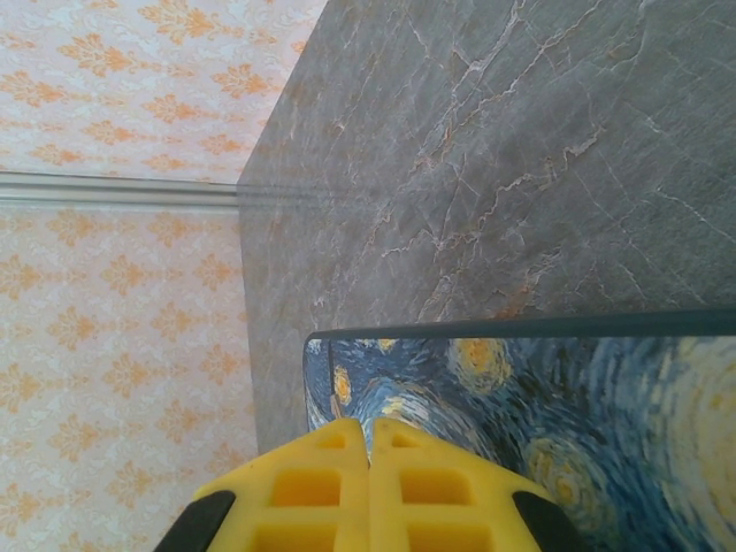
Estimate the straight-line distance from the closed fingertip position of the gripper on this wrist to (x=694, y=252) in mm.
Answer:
99

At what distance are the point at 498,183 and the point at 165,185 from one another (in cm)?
60.4

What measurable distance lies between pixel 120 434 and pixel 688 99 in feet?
2.27

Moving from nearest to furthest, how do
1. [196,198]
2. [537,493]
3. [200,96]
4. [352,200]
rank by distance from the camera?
[537,493] → [352,200] → [200,96] → [196,198]

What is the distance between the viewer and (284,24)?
0.38 meters

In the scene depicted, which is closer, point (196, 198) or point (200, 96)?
point (200, 96)

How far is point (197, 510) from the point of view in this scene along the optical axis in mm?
60

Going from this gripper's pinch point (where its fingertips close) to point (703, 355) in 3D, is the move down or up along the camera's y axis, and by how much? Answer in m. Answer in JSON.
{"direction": "up", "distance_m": 0.023}

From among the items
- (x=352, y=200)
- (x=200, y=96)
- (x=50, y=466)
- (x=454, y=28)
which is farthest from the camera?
(x=50, y=466)

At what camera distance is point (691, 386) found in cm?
6.7

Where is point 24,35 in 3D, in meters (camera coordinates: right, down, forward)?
(-0.281, -0.192, 0.362)

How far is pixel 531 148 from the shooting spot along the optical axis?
0.552 feet

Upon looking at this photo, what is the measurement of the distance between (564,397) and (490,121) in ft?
0.44

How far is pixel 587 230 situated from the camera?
14.9cm

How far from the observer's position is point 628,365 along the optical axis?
7.6 cm

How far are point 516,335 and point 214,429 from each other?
25.43 inches

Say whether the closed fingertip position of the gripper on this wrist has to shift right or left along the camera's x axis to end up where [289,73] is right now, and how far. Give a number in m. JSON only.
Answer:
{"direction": "left", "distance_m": 0.083}

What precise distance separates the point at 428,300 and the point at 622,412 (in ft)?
0.52

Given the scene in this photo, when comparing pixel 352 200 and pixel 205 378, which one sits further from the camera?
pixel 205 378

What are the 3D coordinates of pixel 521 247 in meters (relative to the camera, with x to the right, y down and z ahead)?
(0.058, -0.009, 0.175)

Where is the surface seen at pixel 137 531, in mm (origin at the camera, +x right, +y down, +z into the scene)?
(-309, 341, 585)

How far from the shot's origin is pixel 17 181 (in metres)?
0.58

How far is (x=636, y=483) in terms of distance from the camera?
0.07 meters

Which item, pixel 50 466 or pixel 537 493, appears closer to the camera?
pixel 537 493

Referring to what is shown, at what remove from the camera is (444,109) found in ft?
0.71

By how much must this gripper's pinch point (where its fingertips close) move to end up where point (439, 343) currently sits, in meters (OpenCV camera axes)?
(0.018, -0.016, 0.030)

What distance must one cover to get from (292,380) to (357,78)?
28.7cm
